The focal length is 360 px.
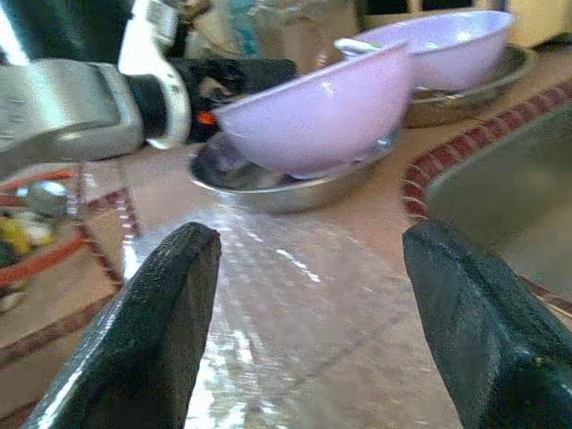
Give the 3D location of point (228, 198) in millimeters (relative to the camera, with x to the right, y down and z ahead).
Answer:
(-40, -8, 247)

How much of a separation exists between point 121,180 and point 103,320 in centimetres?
37.8

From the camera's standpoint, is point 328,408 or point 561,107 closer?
point 328,408

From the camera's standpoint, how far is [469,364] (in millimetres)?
68

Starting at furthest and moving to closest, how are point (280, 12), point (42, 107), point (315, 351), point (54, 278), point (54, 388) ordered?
1. point (54, 278)
2. point (280, 12)
3. point (42, 107)
4. point (315, 351)
5. point (54, 388)

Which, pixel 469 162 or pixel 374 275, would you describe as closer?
pixel 374 275

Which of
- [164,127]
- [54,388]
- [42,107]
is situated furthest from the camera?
[164,127]

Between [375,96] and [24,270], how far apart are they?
1.367ft

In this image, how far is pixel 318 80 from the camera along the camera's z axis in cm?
19.1

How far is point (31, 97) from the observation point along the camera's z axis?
0.20 m

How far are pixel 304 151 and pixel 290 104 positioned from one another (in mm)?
32

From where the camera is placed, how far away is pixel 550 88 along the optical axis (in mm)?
320

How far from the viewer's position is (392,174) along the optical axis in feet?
0.85

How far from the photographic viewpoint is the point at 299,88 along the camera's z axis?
0.19 m

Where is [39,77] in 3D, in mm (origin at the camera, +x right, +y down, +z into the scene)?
(-143, -77, 207)

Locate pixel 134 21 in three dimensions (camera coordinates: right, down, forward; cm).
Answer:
(-11.6, -14.4, 27.1)

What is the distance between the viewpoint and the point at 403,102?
0.23 metres

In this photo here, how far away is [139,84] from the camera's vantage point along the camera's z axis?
25.1cm

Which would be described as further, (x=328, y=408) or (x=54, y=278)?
(x=54, y=278)

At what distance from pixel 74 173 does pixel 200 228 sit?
43.6 centimetres

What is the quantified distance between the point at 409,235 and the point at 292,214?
6.09 inches

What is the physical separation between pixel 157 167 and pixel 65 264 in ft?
0.74

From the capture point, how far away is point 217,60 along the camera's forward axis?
27.0 centimetres
